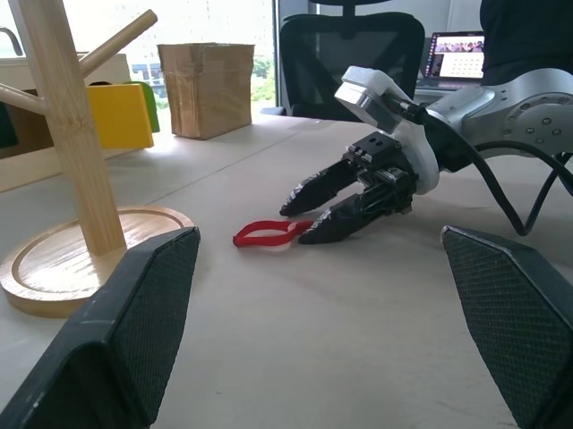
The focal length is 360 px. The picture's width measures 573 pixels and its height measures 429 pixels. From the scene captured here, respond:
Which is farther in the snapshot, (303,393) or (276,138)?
(276,138)

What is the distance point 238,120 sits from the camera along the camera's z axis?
650mm

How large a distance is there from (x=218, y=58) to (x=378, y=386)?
21.15 inches

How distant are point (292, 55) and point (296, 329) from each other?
3.424ft

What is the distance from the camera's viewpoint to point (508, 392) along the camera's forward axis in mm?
72

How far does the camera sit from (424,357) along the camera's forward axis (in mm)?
167

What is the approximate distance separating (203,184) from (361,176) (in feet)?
0.612

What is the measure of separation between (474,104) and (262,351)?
0.239 metres

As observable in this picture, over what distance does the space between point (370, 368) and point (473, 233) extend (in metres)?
0.104

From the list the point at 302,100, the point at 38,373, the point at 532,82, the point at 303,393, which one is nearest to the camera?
the point at 38,373

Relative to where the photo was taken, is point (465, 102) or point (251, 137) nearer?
point (465, 102)

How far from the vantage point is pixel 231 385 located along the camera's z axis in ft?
0.507

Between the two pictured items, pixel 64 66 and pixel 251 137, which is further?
pixel 251 137

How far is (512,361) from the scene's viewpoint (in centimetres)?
7.0

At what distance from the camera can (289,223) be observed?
28.2 centimetres

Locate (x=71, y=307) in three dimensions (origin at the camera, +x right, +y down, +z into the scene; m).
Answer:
(-0.122, 0.052, 0.197)

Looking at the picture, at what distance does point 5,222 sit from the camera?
311mm

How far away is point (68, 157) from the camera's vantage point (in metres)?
0.213

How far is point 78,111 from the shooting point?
0.682 ft

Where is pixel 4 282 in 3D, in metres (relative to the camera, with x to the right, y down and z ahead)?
(-0.170, 0.040, 0.210)

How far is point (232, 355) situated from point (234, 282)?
0.060 meters

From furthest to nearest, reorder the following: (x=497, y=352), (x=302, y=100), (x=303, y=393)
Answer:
1. (x=302, y=100)
2. (x=303, y=393)
3. (x=497, y=352)

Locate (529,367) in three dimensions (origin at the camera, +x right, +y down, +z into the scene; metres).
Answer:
(0.046, 0.029, 0.065)
